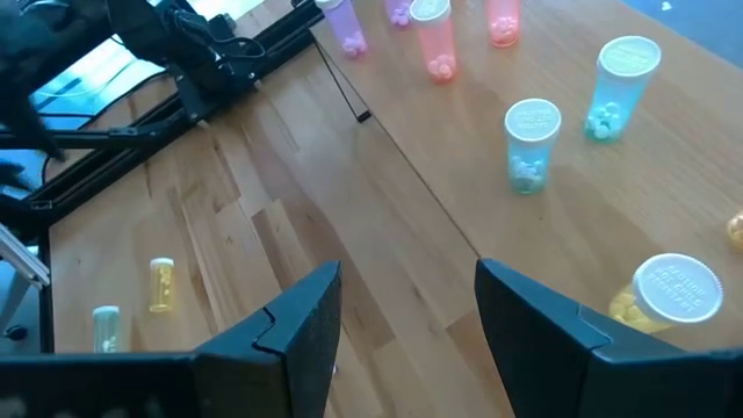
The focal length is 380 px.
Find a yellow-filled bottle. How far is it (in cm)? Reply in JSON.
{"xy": [665, 294], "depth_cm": 13.9}
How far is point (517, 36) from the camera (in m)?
0.288
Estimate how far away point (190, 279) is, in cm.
47.1
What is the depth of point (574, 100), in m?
0.255
